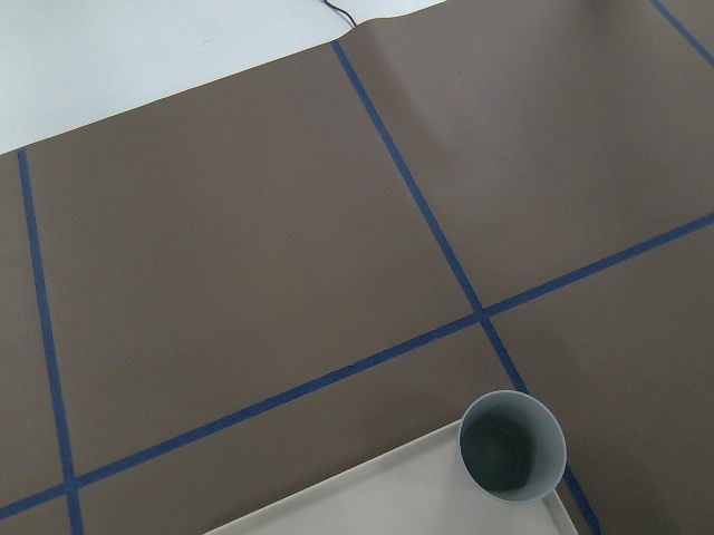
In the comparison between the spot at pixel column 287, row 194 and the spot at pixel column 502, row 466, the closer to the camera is the spot at pixel column 502, row 466.
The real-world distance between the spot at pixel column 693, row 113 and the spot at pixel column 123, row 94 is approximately 29.9 in.
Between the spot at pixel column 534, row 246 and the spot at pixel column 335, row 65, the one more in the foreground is the spot at pixel column 534, row 246.
